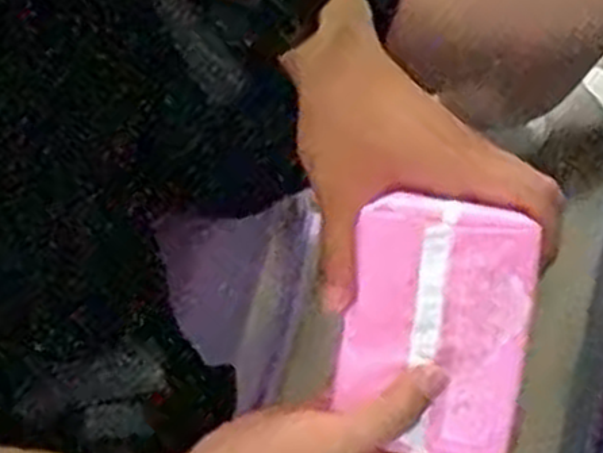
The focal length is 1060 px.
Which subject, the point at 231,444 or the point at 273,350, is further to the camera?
the point at 273,350

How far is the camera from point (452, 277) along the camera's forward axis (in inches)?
19.62

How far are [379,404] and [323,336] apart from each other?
48.0 centimetres

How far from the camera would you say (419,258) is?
0.50 meters

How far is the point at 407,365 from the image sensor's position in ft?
1.63

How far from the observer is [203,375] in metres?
0.60

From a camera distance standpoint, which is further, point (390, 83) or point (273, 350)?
point (273, 350)

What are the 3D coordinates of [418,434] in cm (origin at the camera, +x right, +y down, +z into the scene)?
(5.6, 9.9, 50.9)

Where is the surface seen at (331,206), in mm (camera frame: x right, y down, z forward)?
(15, -10, 519)

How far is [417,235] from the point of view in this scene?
498 mm

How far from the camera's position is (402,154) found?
1.679ft

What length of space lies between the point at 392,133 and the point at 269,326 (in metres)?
0.44

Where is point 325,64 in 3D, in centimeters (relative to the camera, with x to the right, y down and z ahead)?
(1.2, -7.9, 51.8)

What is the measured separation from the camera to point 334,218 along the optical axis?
20.41 inches

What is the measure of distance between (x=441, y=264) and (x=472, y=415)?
0.241 feet

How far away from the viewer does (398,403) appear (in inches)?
19.41

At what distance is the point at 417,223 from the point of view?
49.8 centimetres

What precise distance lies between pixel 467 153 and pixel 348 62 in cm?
7.3

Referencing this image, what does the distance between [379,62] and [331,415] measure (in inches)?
6.82

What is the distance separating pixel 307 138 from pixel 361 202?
0.04 meters
